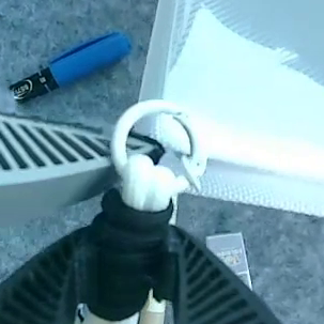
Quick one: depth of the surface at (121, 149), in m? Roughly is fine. 0.12 m
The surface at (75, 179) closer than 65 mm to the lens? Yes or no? No
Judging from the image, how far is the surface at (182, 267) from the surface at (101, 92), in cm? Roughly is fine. 15 cm
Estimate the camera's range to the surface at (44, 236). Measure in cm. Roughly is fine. 23 cm
